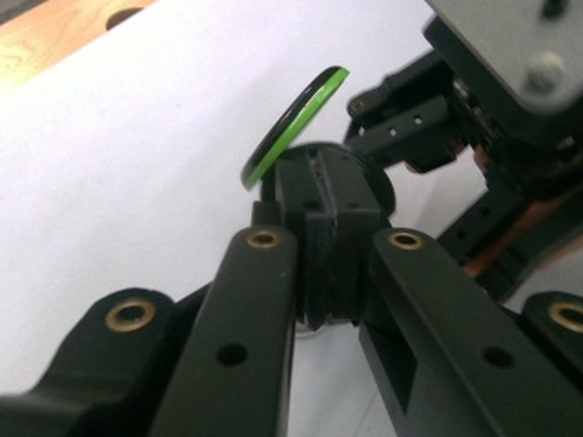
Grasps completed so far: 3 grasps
Query: Report the depth value at point 332,417.
Result: about 181 mm
Query: Tell me how far into the scene point 425,108 sits, measured from the camera.
Result: about 145 mm
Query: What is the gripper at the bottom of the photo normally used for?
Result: It is used to grasp and hold objects.
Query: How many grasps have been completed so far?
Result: 3 grasps have been completed so far.
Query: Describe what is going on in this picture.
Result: A dark robot gripper reaches in from the bottom of the view, with its two fingers around a black object that has a round part and a tilted disc with a bright green edge. Another dark robot arm or gripper comes in from the right. Beneath them is a plain white surface, with some wood showing in the top left corner.
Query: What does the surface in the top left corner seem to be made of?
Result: Light-coloured wood.
Query: between point 487,146 and point 296,208 which is further from camera
Result: point 487,146
